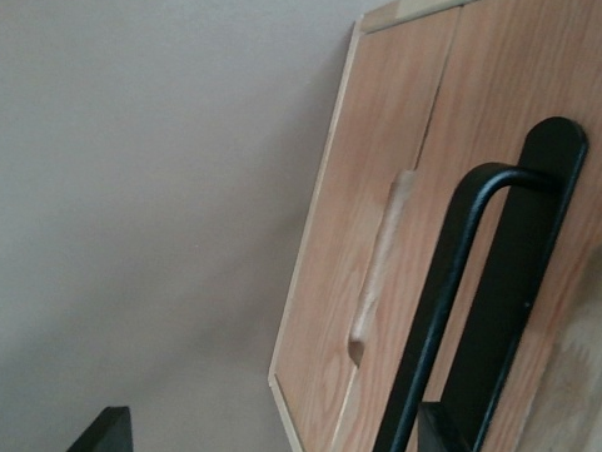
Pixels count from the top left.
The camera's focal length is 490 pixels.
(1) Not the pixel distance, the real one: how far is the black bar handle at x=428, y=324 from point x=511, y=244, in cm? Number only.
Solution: 4.4
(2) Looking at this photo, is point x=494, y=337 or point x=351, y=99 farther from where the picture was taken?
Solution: point x=351, y=99
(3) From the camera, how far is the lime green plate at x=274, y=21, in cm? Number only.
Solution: not in view
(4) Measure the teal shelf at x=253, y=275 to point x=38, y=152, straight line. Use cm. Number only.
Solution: not in view
